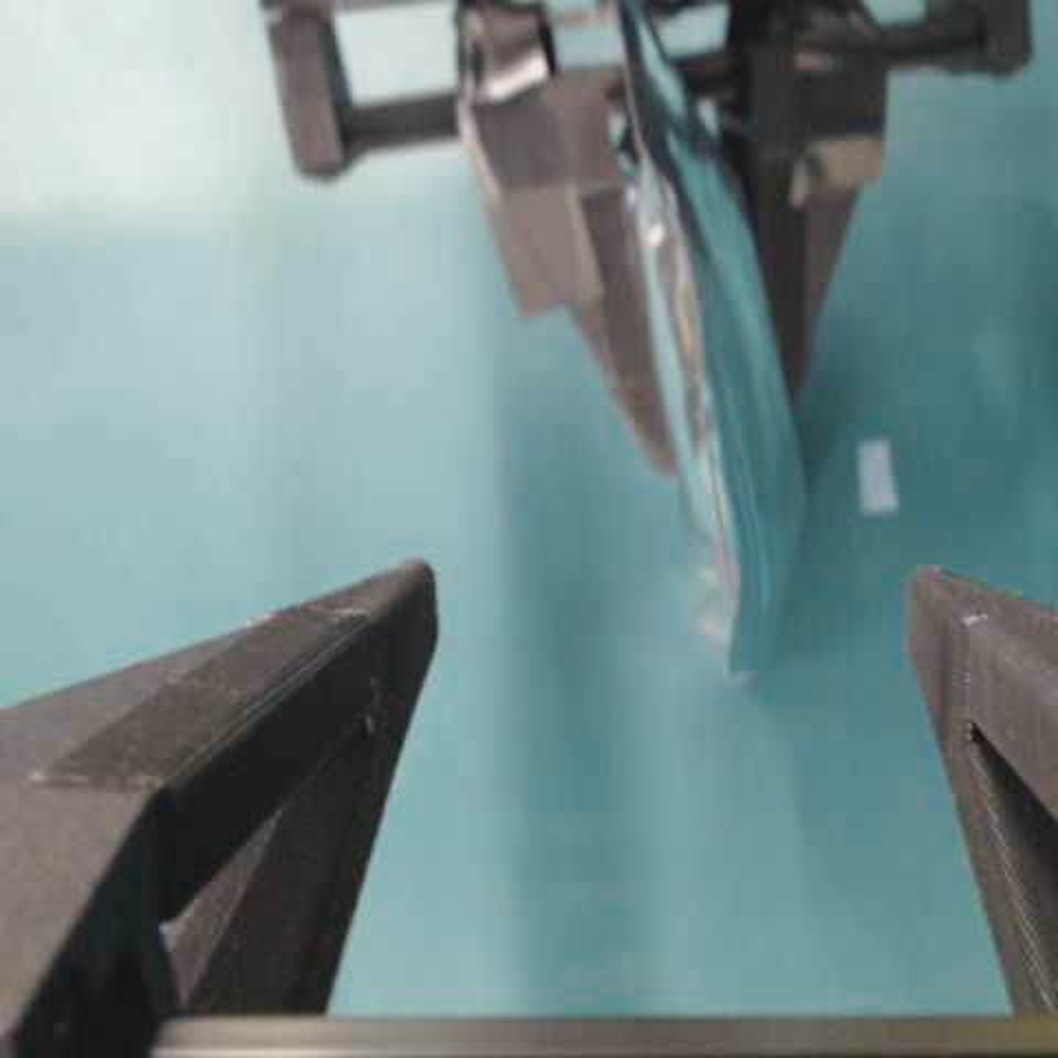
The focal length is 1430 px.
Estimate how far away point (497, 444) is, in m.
0.374
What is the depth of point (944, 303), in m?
0.379
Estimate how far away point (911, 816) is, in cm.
36.1
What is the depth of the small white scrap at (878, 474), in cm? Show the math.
Real size: about 2.0 cm
Opposite edges: (876, 439), (881, 513)
Apparent size = sqrt((881 - 876)^2 + (513 - 439)^2) = 74 px
Depth = focal length * real size / apparent size = 1430 * 2.0 / 74 = 38.6 cm
